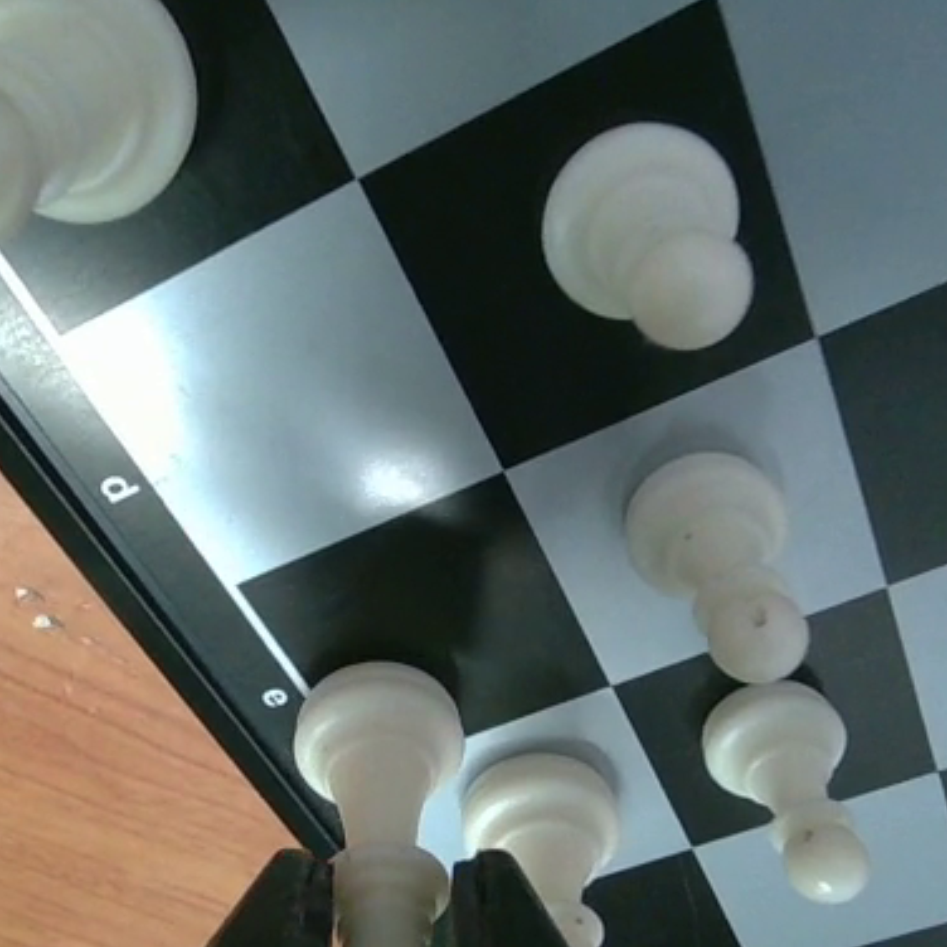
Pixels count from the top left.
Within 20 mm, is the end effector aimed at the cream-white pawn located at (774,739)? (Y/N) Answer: N
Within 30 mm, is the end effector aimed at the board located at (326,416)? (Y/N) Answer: N
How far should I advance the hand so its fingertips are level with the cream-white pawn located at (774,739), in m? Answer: It's 0.019 m.
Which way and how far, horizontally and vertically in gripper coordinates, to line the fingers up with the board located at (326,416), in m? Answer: It's 0.007 m to the left and 0.040 m up.
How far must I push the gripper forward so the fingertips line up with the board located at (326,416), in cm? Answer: I'd say 2.1 cm.
